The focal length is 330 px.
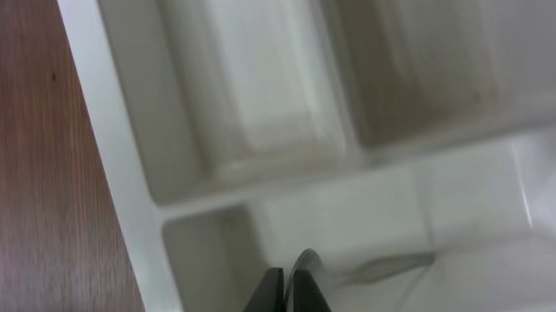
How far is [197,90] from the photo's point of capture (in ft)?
0.677

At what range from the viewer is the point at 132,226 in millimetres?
164

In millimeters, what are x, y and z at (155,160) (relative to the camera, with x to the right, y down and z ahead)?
(-62, 2, 171)

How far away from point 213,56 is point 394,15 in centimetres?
10.8

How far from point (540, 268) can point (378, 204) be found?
0.087 meters

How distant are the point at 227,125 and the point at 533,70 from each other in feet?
0.537

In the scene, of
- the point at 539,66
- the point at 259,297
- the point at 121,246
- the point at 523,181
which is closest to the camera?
the point at 259,297

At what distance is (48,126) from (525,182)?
0.295 meters

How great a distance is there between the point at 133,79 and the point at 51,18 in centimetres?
10.3

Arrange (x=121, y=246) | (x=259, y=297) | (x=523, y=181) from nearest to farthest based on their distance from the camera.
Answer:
(x=259, y=297) < (x=523, y=181) < (x=121, y=246)

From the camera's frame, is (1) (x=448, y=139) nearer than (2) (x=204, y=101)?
Yes

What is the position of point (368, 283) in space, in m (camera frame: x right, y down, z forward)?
(0.054, 0.076, 0.195)

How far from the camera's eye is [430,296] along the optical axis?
0.596 ft

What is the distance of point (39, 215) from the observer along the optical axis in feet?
0.752

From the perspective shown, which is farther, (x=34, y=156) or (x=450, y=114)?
(x=34, y=156)

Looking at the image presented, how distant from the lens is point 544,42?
0.501 ft

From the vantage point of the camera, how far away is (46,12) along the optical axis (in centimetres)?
22.2

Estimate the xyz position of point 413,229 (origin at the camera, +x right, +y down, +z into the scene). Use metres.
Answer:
(0.079, 0.043, 0.192)

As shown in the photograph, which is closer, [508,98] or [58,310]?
[508,98]

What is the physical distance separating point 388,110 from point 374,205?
2.20 inches

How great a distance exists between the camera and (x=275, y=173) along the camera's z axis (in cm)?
20.0

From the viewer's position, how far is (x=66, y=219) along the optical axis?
0.226m

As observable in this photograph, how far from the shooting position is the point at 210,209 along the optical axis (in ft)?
0.580
